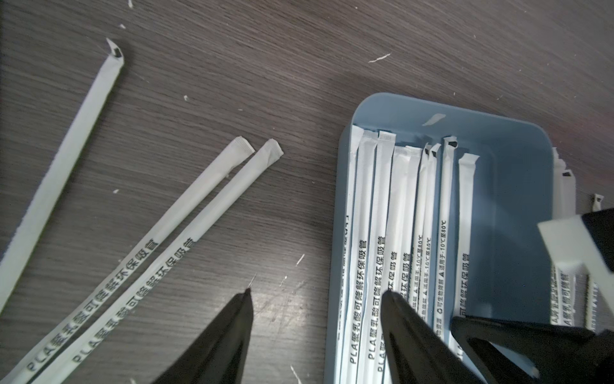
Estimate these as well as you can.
The remaining forward travel before the fingers are even with the shallow blue-grey plastic tray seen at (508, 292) is 3in.
From the hand's current position, the shallow blue-grey plastic tray is to the right.
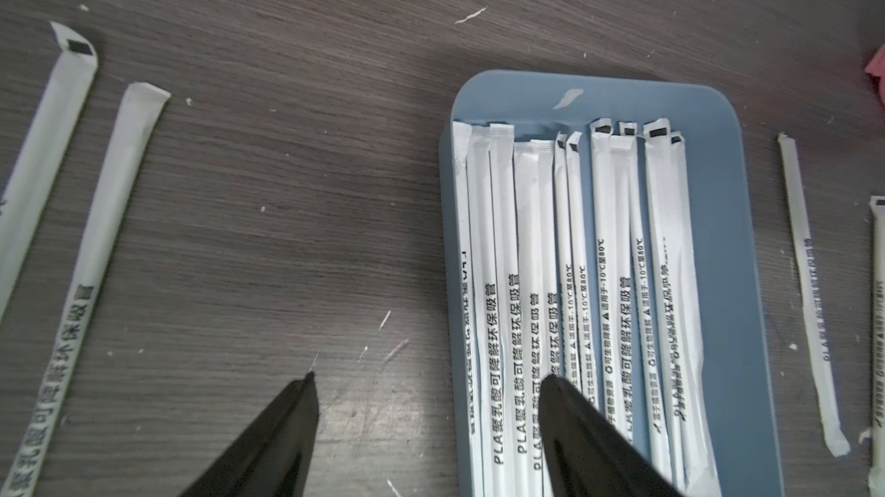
The remaining forward travel before the fingers are even with the storage box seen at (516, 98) is 5in.
From the hand's current position, the storage box is to the right.
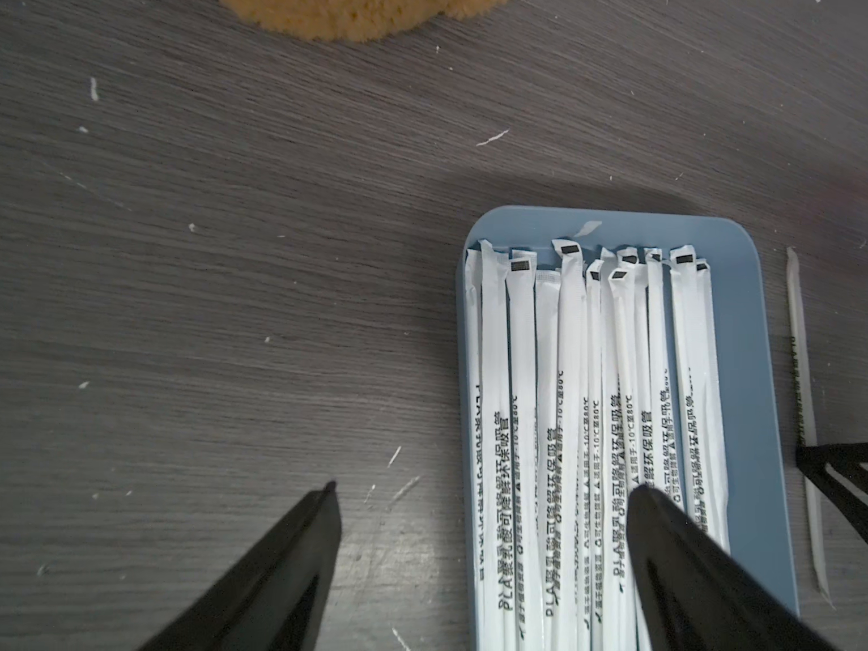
The remaining forward travel before the fingers are even with the brown teddy bear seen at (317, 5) is 6in.
From the hand's current position, the brown teddy bear is to the left.
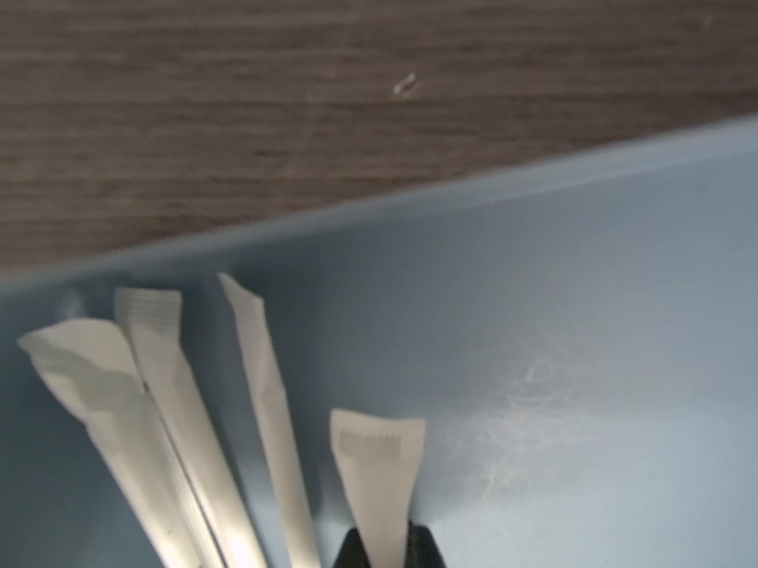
From the hand's current position, the shallow blue-grey plastic storage box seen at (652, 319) is to the right.
